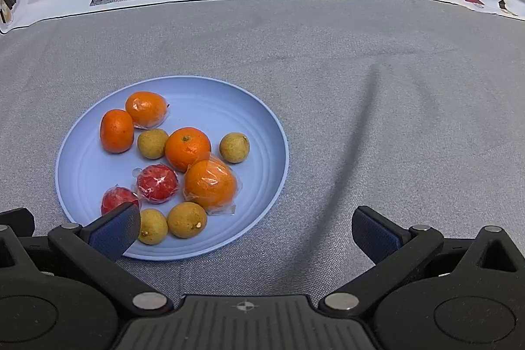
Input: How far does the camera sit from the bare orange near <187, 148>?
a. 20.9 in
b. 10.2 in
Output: b
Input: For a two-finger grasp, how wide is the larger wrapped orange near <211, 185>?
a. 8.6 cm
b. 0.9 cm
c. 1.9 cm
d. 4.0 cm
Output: d
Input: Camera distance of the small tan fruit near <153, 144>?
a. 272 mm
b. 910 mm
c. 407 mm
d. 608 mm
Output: a
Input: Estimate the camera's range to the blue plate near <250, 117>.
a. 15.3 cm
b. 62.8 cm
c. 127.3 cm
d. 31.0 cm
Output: d
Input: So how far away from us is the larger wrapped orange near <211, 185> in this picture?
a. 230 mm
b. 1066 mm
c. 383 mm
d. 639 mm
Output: a
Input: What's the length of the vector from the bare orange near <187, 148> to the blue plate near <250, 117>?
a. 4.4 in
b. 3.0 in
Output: b
